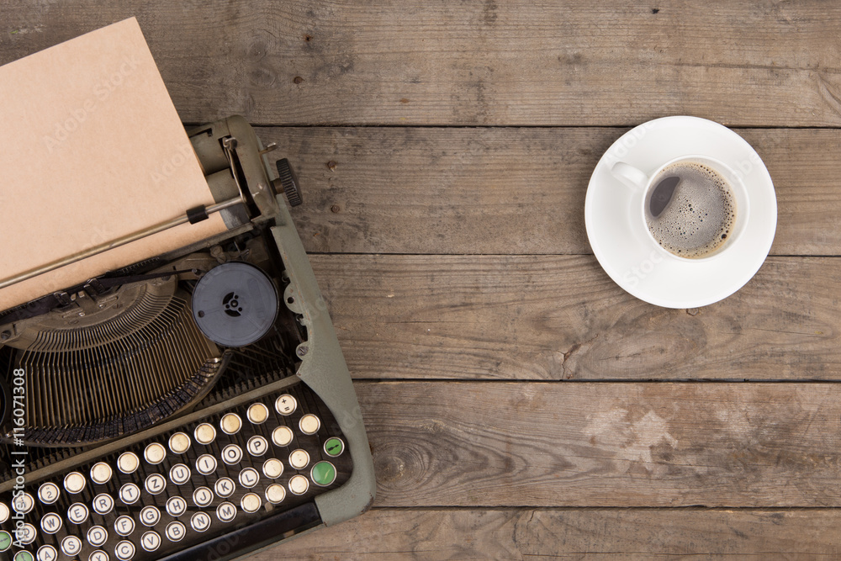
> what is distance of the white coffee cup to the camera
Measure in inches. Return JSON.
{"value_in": 20.2}
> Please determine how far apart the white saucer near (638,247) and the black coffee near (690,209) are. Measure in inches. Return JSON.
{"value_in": 1.8}
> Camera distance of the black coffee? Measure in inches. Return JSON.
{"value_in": 21.2}
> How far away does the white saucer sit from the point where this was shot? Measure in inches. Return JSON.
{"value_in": 21.4}
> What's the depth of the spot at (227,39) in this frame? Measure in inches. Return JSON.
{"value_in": 22.7}
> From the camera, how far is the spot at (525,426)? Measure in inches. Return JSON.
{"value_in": 22.9}
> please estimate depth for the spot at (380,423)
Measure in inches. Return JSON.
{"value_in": 22.9}
